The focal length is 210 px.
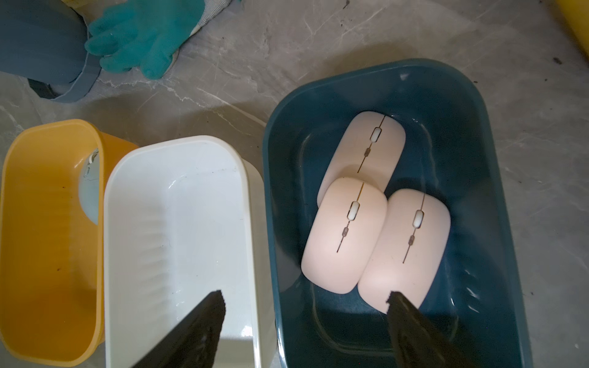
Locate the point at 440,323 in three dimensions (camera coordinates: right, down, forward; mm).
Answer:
(130, 119, 191)

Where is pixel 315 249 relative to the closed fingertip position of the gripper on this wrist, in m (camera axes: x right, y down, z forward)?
(0.014, 0.004, 0.093)

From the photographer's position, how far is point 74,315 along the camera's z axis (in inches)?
10.80

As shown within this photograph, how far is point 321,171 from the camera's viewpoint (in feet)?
0.730

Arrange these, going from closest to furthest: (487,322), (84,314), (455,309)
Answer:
(487,322) < (455,309) < (84,314)

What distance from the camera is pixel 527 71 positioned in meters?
0.192

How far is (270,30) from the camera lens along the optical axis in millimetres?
254

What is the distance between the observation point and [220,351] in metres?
0.240

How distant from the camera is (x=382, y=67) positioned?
15.7 cm

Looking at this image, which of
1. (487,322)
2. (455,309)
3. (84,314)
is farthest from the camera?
(84,314)

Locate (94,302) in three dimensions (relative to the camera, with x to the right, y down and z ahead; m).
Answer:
(-0.284, 0.152, 0.285)

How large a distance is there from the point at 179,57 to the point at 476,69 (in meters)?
0.352

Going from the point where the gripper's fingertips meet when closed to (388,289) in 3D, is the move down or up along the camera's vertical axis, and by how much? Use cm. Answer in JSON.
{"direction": "down", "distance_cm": 3.6}

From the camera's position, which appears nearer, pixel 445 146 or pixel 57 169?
pixel 445 146

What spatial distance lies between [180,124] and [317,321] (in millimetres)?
279

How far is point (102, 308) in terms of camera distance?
0.659 ft

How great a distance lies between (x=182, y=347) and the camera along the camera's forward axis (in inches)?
2.60

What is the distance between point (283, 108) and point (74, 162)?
13.06 inches

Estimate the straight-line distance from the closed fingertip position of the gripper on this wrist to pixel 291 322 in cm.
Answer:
9.9

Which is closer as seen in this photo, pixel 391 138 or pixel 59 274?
pixel 391 138

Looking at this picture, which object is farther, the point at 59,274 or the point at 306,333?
the point at 59,274

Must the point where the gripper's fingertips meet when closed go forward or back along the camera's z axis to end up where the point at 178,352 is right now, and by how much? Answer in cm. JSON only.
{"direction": "back", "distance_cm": 3.1}

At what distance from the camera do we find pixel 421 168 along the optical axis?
7.95 inches

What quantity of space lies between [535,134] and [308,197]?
0.216m

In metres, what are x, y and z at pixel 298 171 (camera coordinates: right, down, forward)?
(-0.001, -0.013, 0.225)

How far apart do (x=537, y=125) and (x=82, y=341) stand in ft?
1.684

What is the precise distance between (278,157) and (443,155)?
0.495ft
